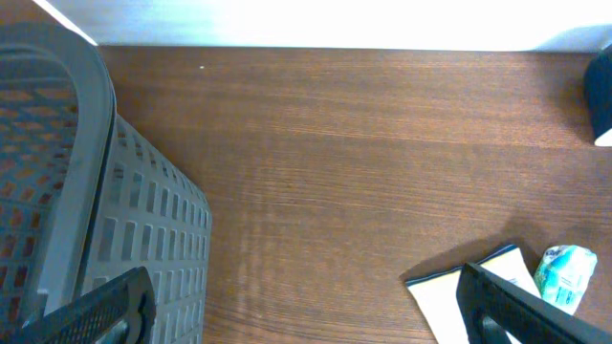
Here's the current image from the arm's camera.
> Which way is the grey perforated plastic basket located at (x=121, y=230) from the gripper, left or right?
That's left.
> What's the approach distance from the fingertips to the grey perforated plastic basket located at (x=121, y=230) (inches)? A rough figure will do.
Still 4 in.
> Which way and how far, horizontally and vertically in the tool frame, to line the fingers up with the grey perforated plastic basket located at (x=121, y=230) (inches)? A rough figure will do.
The gripper should go 5 in left and 2 in down.
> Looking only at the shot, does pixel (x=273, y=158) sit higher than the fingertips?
Yes.
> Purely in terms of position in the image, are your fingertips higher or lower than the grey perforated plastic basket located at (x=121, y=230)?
In the image, the fingertips appear lower than the grey perforated plastic basket located at (x=121, y=230).
